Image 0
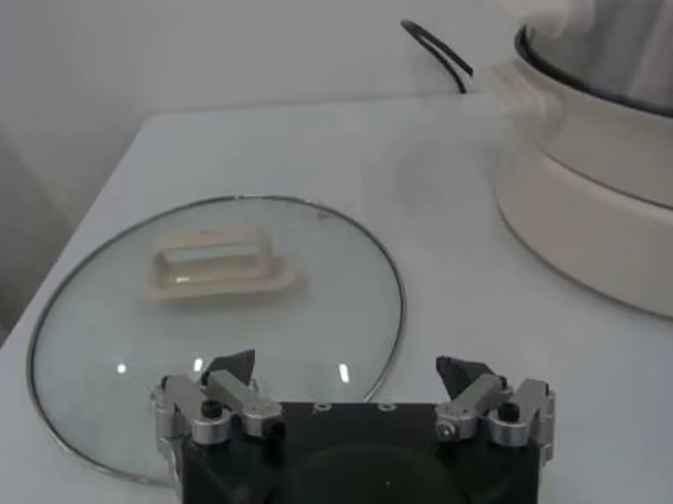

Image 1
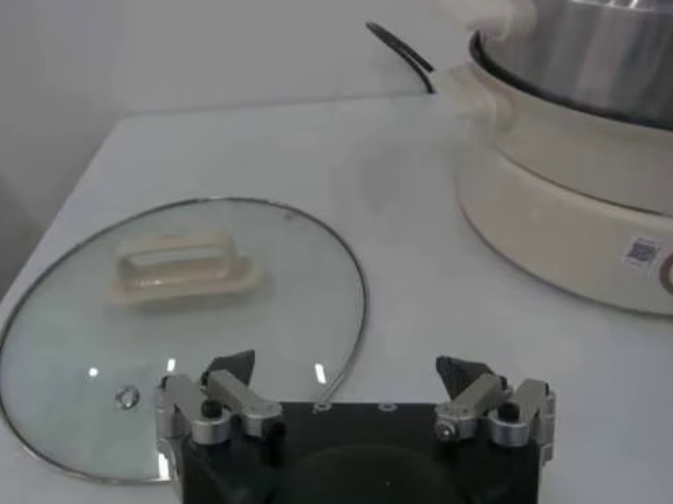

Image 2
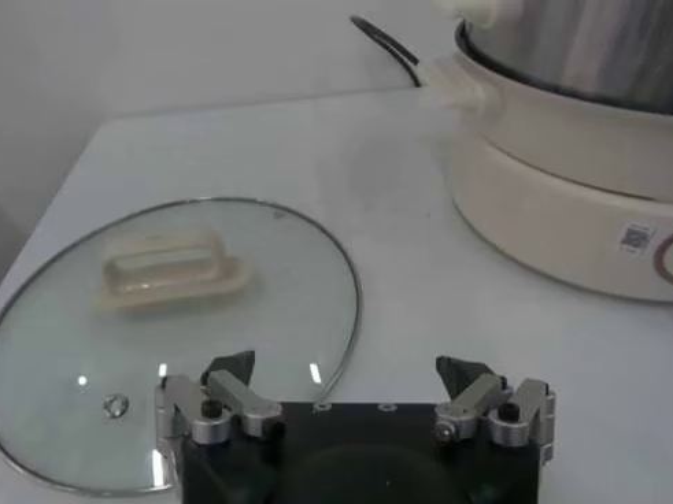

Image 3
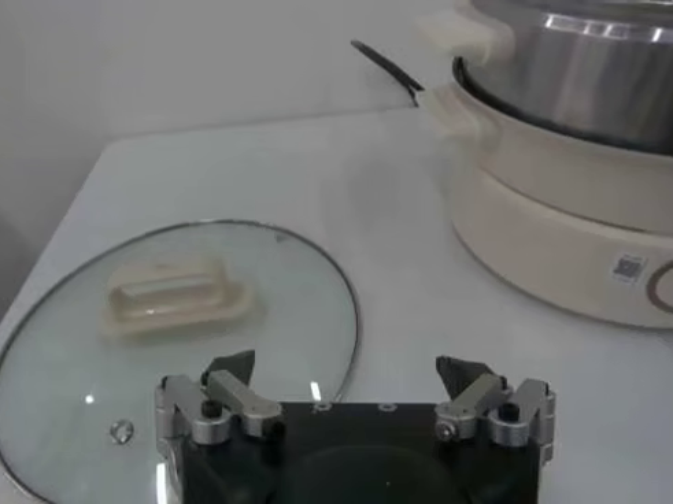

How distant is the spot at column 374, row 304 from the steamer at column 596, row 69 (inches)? 8.9
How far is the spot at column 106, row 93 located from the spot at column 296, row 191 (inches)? 12.3
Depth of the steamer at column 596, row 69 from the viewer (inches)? 10.1
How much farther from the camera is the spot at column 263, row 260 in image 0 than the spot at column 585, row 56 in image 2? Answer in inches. 2.5
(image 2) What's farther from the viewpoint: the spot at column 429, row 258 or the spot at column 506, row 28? spot at column 429, row 258
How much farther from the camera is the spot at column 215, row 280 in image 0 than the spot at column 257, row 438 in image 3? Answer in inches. 7.0
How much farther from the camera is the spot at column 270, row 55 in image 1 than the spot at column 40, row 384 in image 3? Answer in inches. 11.4
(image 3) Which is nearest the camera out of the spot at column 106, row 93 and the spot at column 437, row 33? spot at column 437, row 33
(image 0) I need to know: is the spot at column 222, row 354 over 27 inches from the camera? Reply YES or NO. NO
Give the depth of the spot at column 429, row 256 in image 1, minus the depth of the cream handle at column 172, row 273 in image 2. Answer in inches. 3.2
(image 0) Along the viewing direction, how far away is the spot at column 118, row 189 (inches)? 19.3
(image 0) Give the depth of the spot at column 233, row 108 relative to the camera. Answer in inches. 25.2
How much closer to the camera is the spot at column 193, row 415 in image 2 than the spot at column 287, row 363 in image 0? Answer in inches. 6.5
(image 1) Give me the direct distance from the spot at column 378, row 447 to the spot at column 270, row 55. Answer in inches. 22.9
